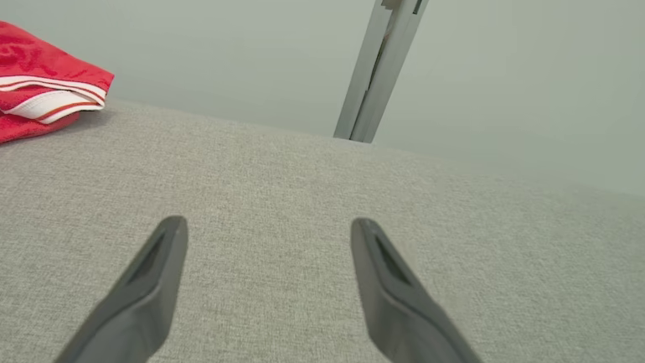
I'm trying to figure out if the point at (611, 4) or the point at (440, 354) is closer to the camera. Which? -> The point at (440, 354).
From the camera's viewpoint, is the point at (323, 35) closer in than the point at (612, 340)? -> Nope.
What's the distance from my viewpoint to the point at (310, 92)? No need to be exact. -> 28 inches.
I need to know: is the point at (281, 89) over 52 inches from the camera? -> Nope.
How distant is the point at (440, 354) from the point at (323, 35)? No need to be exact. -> 26 inches.
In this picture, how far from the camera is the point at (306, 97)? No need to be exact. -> 28 inches.
